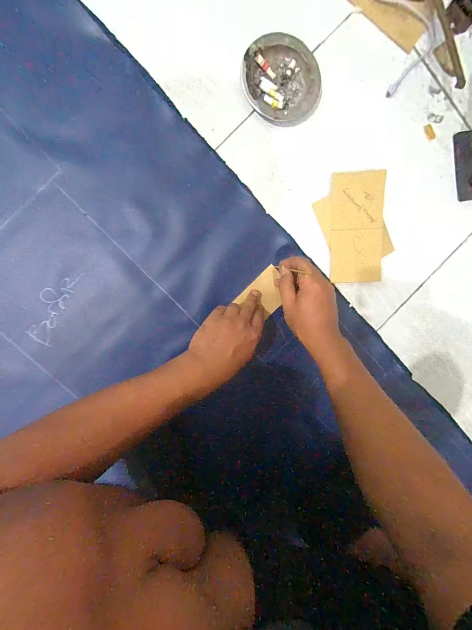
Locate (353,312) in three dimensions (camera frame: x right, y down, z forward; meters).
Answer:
(0.202, -0.004, 0.467)

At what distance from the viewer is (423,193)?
1.534 ft

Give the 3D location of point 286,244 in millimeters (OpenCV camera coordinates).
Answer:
(83, -116, 444)

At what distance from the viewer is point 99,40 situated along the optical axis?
369mm

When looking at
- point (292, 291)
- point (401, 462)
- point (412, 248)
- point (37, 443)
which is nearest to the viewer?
point (37, 443)

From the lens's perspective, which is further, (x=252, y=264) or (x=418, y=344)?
(x=418, y=344)

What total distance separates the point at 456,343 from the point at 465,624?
1.394 feet

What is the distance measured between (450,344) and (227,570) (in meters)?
0.51

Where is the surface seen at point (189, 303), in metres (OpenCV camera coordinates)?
(-0.075, -0.018, 0.431)

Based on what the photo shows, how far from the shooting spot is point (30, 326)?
1.328 ft

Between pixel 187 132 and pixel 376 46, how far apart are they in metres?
0.33

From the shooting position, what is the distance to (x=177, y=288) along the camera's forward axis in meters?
0.43

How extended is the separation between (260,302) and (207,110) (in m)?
0.30

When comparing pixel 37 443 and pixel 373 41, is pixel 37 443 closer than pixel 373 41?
Yes

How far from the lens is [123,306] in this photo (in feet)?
1.39

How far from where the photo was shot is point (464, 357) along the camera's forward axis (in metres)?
0.51

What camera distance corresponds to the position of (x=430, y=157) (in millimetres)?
454

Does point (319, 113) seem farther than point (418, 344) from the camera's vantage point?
No

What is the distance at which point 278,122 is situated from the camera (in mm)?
412

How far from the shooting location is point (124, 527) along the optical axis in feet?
0.73

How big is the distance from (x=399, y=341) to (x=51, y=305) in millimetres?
579

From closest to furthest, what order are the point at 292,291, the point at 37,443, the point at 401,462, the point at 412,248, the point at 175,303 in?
the point at 37,443 < the point at 401,462 < the point at 292,291 < the point at 175,303 < the point at 412,248

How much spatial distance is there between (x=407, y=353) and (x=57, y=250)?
0.60 meters
